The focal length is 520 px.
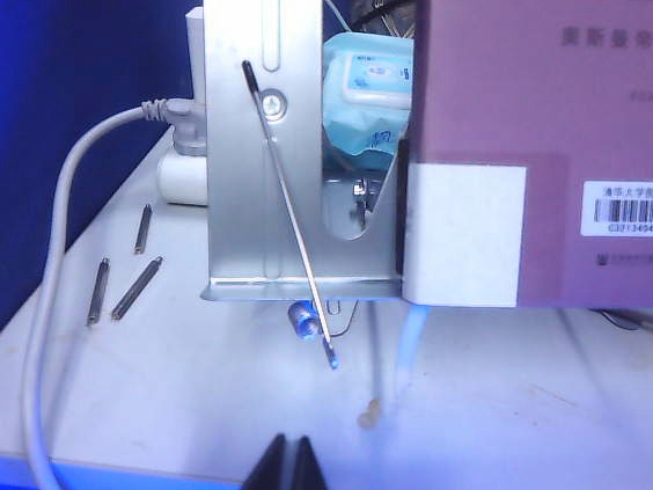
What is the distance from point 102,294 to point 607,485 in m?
0.31

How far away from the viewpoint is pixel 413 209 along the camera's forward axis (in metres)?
0.15

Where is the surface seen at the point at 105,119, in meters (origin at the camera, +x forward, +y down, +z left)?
(0.416, -0.098, 0.172)

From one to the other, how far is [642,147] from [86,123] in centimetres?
36.6

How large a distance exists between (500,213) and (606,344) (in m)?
0.23

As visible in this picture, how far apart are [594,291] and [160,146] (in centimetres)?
44.8

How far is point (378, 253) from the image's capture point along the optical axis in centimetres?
17.4

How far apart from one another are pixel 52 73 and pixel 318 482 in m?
0.35

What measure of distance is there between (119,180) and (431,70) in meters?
0.38

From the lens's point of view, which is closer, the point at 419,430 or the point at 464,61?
the point at 464,61

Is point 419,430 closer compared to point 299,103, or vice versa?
point 299,103

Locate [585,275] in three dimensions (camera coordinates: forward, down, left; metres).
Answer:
(0.149, 0.009, -0.074)

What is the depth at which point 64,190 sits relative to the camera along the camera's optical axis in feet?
1.07

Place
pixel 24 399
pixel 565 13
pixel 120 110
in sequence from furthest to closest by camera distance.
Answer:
pixel 120 110
pixel 24 399
pixel 565 13

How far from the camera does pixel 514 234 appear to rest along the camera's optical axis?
0.487 feet

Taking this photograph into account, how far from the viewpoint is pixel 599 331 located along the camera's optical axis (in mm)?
340

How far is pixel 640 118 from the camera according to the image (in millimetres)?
143

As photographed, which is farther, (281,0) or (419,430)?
(419,430)

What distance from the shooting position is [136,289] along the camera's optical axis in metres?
0.36

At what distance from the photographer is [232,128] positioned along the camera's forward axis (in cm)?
16.2

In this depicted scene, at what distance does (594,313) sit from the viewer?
1.167ft

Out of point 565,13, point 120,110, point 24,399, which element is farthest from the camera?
point 120,110

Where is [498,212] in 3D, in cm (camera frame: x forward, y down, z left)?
(14.8, -0.9, -4.9)
